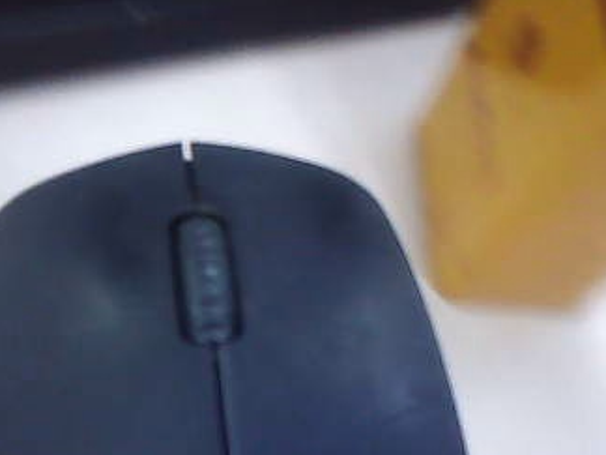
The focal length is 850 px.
> What's the range from the camera to the surface at (552, 29)?
217 millimeters
> What's the range from the camera to the surface at (571, 175)?
216 millimeters
> What's the range from the camera to the surface at (212, 362)?
95 millimeters
> What's the range from the camera to the surface at (171, 79)?
300 millimeters
> What's the range from the camera to the surface at (51, 128)?
279 millimeters
> What's the range from the camera to the surface at (462, 145)?
265 millimeters
> How far is it from the surface at (462, 145) over to the surface at (212, 362)?
185 millimeters
> How far is the surface at (51, 128) located from the surface at (171, 79)?
46 millimeters
